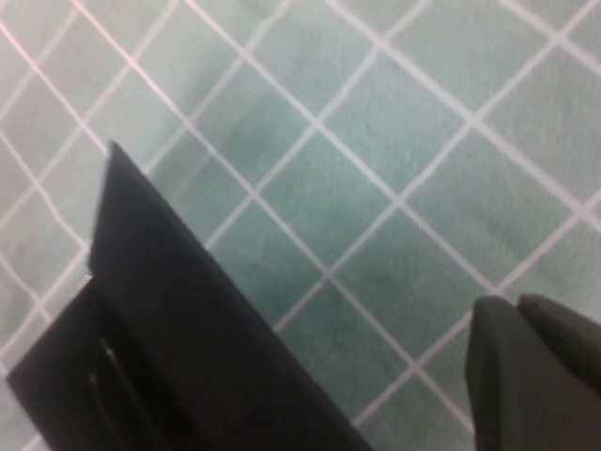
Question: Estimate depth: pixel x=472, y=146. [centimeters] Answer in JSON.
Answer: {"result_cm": 24.0}

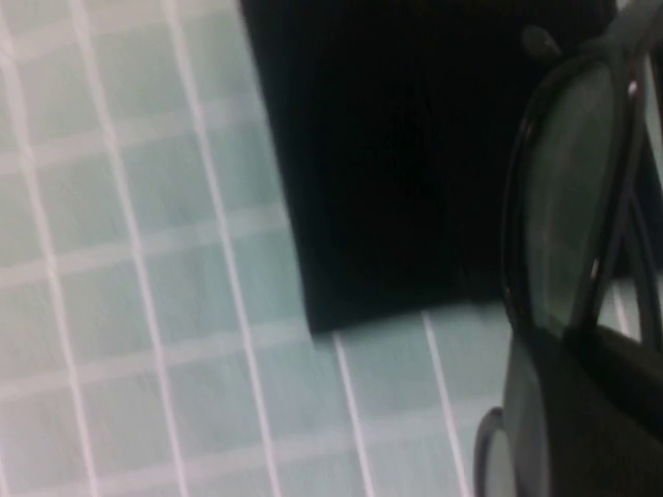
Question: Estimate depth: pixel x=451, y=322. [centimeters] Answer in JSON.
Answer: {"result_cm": 29.0}

